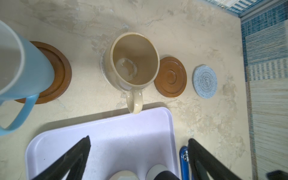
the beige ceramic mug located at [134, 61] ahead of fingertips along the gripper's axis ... 18.7cm
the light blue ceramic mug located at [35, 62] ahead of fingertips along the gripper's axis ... 6.4cm
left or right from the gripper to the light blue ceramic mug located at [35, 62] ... Left
